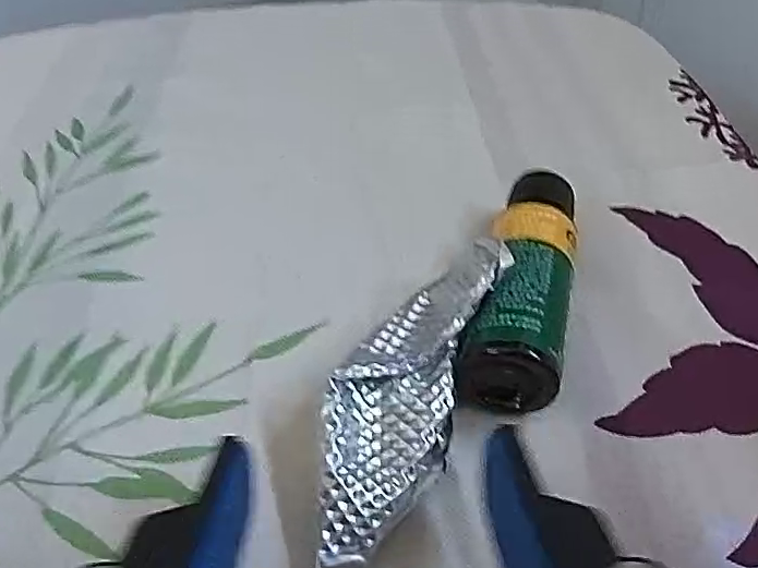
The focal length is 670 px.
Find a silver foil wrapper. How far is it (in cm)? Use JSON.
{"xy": [389, 399], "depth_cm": 13.8}
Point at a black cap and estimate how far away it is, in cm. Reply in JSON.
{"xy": [541, 188], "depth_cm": 17.7}
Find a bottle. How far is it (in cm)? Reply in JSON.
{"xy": [510, 349], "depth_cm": 13.7}
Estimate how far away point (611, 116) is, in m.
0.24
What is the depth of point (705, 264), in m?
0.18
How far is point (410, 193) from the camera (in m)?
0.20
